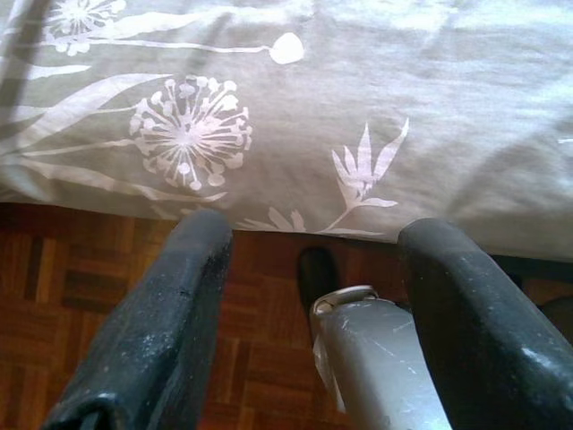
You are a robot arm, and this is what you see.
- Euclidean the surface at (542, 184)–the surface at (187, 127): 8.9 inches
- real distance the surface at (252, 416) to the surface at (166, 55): 26.6 inches
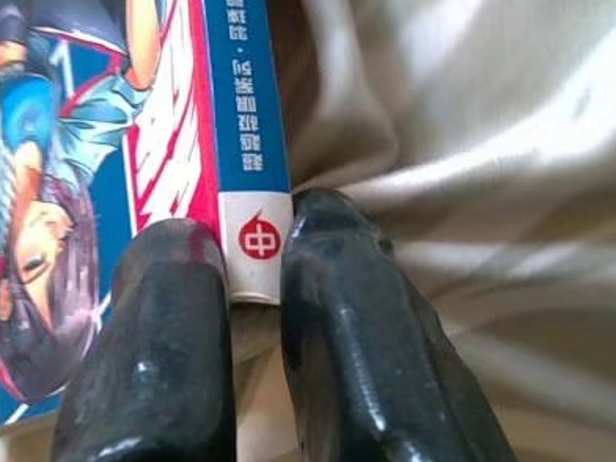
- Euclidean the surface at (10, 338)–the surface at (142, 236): 4.2 inches
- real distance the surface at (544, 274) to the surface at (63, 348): 4.6 inches
